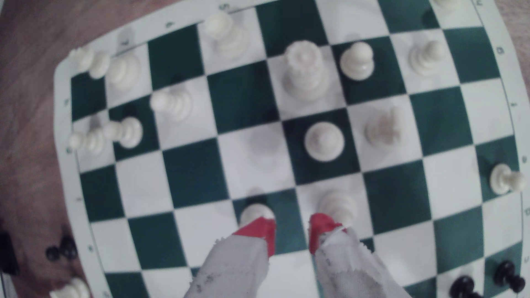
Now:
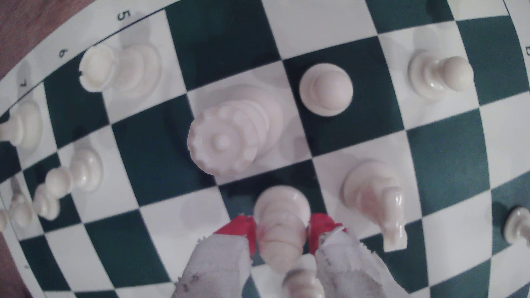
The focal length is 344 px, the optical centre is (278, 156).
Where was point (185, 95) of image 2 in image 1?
[265, 61]
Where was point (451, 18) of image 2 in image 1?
[439, 27]
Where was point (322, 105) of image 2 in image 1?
[354, 70]
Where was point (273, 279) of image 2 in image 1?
[312, 198]
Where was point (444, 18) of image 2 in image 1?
[433, 27]
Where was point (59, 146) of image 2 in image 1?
[154, 89]
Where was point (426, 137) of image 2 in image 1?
[422, 100]
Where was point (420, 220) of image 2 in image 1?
[421, 160]
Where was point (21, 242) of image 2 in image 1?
[81, 174]
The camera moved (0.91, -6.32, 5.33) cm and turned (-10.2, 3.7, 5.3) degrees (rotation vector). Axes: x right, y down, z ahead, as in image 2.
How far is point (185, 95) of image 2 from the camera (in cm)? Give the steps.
In image 1: (265, 61)
Lens distortion: small
Corrected for the turn = (265, 61) rotated by (10.2, -3.7, -5.3) degrees = (229, -7)
Parallax in y = -7 − 95 = -102 px
Pixels from centre = -7 − 156 = -163 px
Depth = (focal length × move down − pixels from centre × move ahead) / parallax = (344 × (-6.32) − (-163) × 5.33) / (-102) = (-2174.08 − (-868.79)) / (-102) = -1305.29 / (-102) = 12.8 cm
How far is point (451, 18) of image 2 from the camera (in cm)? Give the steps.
In image 1: (439, 27)
Lens distortion: too large to triangulate
Estimated depth ≈ 11.2 cm
